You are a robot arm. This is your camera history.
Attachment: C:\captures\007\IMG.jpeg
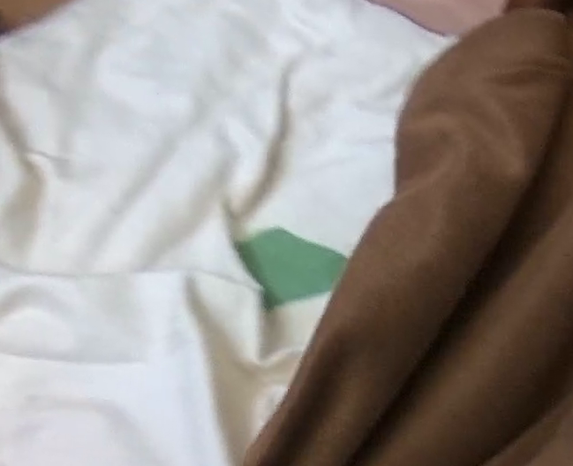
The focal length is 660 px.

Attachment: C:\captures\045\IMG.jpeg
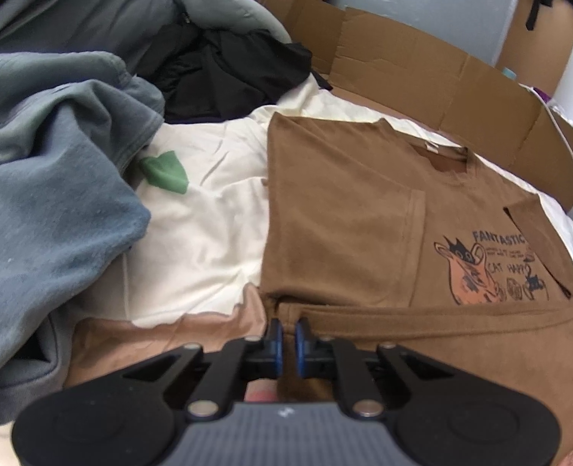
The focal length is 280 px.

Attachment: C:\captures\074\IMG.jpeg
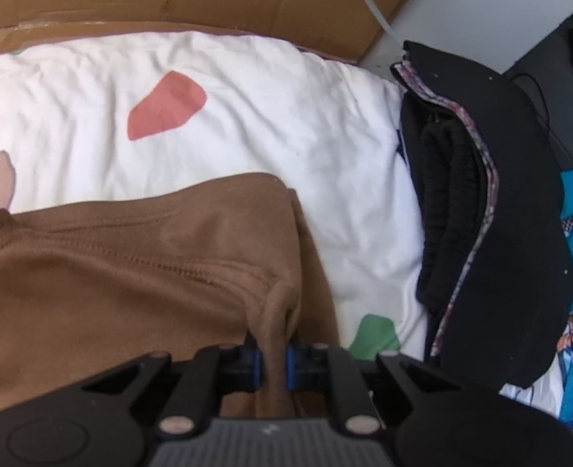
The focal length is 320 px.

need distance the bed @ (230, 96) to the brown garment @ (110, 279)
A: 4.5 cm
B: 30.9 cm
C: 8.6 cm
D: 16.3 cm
D

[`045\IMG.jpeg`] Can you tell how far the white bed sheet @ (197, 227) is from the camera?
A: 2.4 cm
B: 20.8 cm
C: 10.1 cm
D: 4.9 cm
B

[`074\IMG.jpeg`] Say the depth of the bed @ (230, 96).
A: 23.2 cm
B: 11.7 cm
A

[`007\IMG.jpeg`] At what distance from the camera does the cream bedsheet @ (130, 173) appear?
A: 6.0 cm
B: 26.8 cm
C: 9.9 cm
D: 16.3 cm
B

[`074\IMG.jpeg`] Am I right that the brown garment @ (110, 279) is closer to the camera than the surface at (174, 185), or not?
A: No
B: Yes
B

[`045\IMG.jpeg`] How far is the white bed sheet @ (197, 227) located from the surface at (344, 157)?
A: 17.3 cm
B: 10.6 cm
A

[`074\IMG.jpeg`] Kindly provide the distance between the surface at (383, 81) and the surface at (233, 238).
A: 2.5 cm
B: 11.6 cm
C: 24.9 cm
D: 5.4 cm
C

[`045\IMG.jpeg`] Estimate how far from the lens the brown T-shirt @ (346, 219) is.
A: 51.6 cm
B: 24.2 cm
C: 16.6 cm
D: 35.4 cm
B

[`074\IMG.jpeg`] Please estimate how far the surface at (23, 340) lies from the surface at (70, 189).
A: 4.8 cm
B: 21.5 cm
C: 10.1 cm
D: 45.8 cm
C

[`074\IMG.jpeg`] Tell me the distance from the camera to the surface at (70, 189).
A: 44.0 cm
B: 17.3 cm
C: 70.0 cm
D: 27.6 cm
B

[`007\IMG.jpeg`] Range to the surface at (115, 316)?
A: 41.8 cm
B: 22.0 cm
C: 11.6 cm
B

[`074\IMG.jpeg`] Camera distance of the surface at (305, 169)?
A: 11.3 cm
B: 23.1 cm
B

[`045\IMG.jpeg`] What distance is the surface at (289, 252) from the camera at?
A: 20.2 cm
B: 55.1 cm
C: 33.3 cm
A

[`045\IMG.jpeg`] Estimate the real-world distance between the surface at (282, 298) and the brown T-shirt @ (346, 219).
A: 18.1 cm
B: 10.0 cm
B

